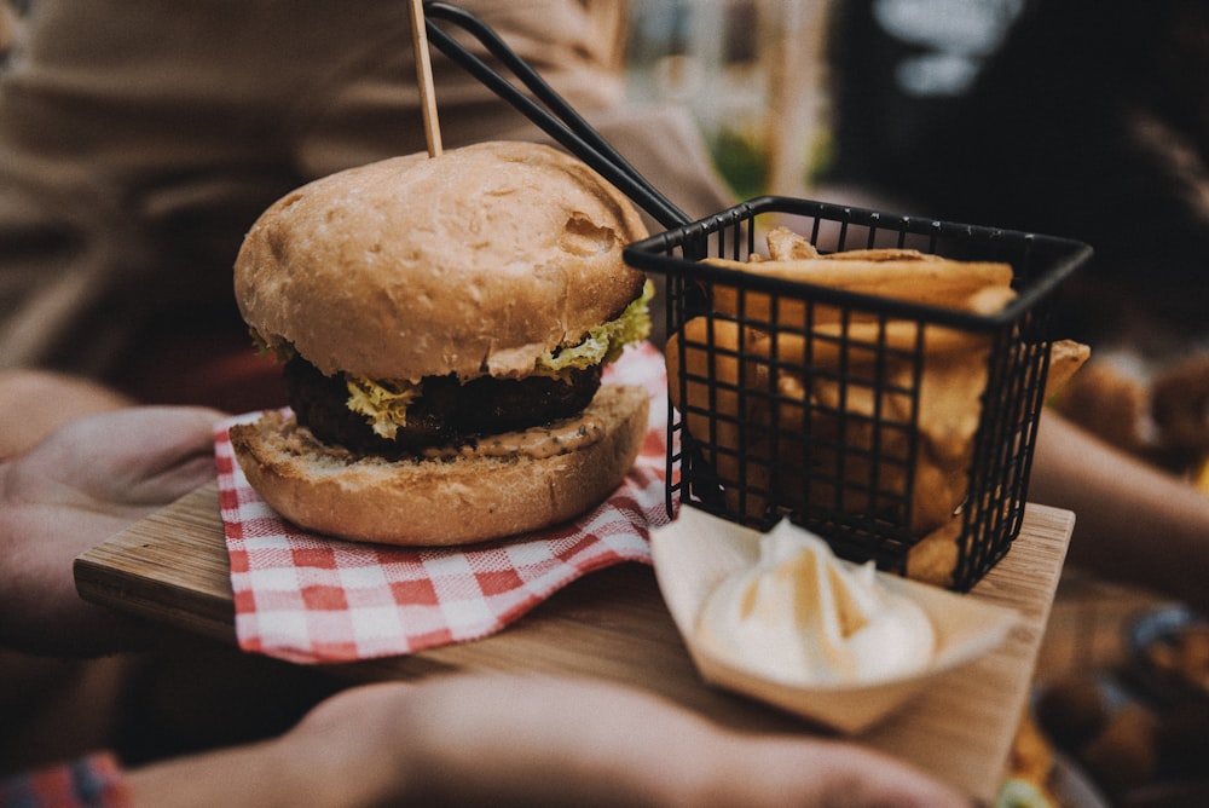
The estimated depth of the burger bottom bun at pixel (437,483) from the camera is 35.8 cm.
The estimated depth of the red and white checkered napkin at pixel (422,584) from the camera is 35.1 cm.
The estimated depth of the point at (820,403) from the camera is 31.9 cm.
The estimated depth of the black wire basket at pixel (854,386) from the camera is 31.4 cm.
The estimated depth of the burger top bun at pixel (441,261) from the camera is 34.3 cm.
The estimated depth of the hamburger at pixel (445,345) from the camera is 34.6 cm.
